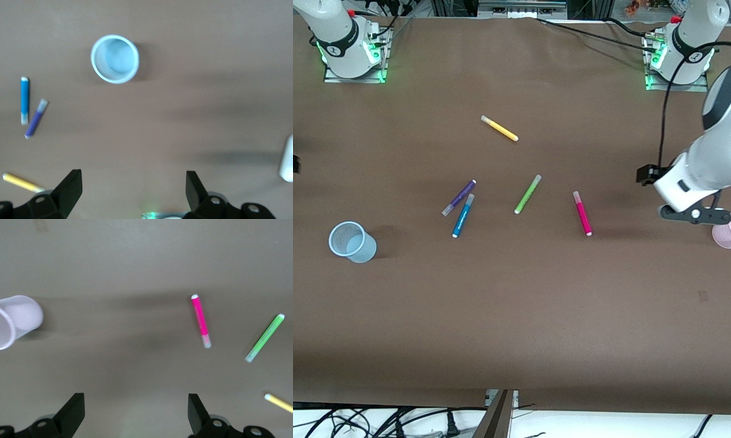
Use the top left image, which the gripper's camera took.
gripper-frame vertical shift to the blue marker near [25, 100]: Up 2.0 inches.
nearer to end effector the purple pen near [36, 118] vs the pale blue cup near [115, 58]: The pale blue cup.
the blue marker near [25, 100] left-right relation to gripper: Left.
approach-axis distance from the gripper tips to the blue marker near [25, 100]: 12.3 inches.
